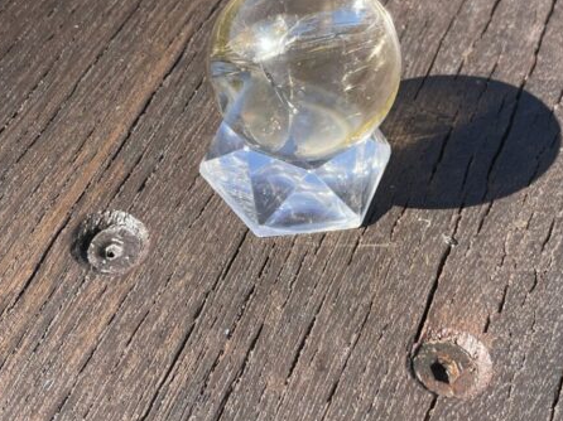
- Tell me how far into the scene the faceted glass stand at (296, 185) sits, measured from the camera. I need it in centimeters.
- About 25.2 cm from the camera.
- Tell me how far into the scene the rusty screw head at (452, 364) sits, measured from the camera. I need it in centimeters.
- About 23.7 cm from the camera.
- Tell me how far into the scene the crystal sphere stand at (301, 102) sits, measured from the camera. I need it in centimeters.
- About 24.5 cm from the camera.
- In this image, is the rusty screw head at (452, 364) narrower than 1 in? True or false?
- true
